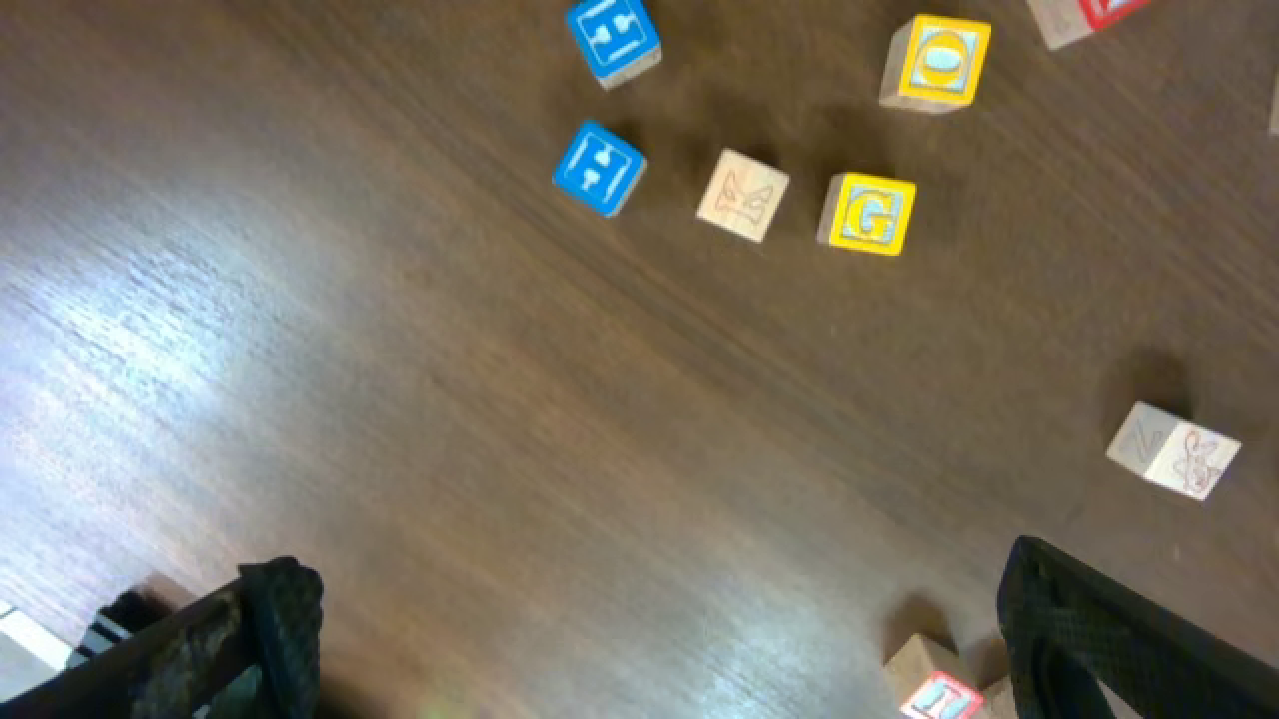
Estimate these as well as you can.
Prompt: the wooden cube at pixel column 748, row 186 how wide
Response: I'd estimate 3.0 centimeters.

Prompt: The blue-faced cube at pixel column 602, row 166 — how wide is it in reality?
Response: About 3.2 centimeters, judging by the image.

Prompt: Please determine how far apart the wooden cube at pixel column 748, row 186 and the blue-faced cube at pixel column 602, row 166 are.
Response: I'd say 6.3 centimeters.

